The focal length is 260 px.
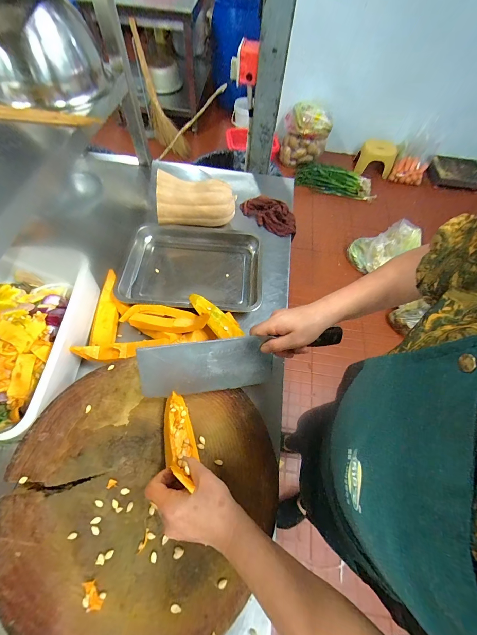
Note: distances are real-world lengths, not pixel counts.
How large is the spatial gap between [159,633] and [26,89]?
1009 millimetres

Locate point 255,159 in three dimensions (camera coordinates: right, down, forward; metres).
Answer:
(0.068, -0.614, 1.022)

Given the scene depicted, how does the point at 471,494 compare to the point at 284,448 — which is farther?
the point at 284,448

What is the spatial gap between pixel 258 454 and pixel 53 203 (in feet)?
2.57

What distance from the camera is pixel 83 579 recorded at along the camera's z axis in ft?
1.11

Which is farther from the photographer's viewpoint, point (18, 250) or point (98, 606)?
point (18, 250)

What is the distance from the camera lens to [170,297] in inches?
26.48

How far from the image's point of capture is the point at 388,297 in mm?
396

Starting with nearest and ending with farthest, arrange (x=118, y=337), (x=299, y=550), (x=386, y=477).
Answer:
(x=386, y=477), (x=118, y=337), (x=299, y=550)

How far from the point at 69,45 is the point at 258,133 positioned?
57.7 centimetres

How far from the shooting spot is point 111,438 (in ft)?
1.38

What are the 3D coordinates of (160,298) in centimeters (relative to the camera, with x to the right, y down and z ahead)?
(-19.5, -4.7, 66.1)

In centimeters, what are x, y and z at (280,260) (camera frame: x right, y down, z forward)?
(12.2, -16.5, 76.0)

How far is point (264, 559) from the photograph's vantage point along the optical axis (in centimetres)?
27.7

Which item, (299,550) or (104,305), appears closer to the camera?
(104,305)

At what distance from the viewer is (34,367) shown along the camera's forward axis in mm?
500

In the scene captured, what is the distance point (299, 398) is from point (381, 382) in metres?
1.17

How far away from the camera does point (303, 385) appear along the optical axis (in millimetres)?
1445

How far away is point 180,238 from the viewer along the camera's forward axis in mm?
754

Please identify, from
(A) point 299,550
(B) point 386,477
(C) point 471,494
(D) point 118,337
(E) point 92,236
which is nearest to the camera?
(C) point 471,494

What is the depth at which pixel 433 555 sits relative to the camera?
161 millimetres

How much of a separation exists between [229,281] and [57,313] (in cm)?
40.2

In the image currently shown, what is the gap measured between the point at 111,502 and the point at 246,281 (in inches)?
21.03
